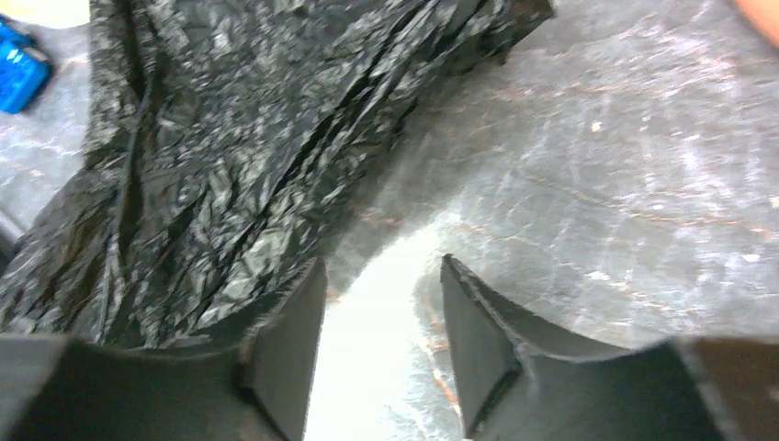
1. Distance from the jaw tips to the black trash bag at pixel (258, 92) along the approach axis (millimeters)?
93 millimetres from the fingertips.
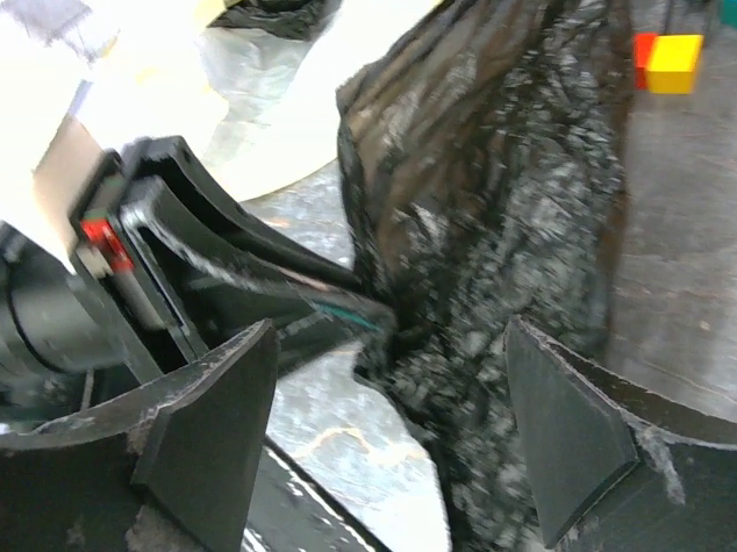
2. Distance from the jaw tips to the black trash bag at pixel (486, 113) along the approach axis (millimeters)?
110 millimetres from the fingertips.
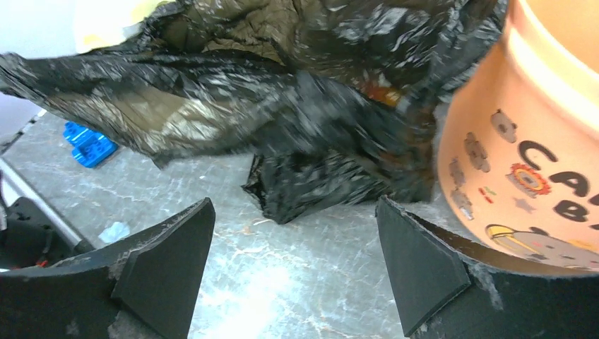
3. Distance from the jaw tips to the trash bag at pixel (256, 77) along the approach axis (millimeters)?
92 millimetres from the fingertips.
